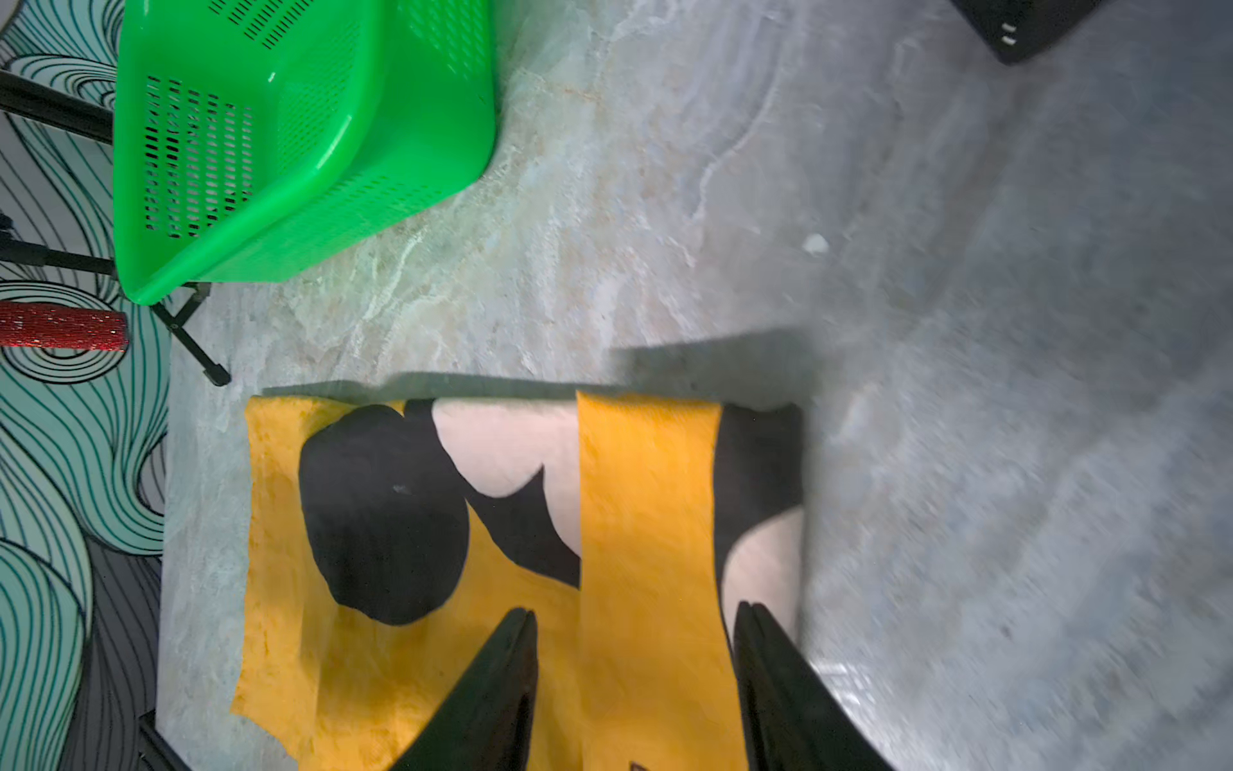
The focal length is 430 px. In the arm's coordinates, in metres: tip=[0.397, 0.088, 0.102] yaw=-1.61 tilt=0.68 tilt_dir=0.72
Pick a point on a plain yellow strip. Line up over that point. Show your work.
Plain yellow strip: pixel (640, 534)
Where the gripper would land: (718, 535)
Gap right in the image ~ -0.032 m
Gap up in the image ~ -0.005 m
Image right, in the arm's axes = (cos(yaw), sin(yaw)) = (cos(-1.61), sin(-1.61)) = (-0.039, -0.999)
Image up, in the arm's axes = (-sin(yaw), cos(yaw)) = (0.999, -0.039)
Move = gap right * image right + gap up * image up = -0.032 * (-0.039, -0.999) + (-0.005) * (0.999, -0.039) = (-0.004, 0.032) m
New position = tip + move = (0.397, 0.088) + (-0.004, 0.032) = (0.393, 0.120) m
Distance to move = sqrt((-0.004)**2 + 0.032**2) = 0.032 m
Lined up already (within 0.02 m)? 0.032 >= 0.02, so no
